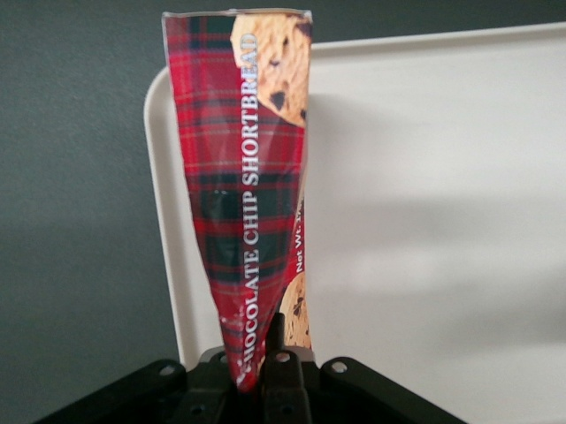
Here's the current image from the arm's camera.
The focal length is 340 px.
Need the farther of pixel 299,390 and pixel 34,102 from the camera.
pixel 34,102
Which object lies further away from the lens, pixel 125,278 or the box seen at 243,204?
pixel 125,278
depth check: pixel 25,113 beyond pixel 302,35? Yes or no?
yes
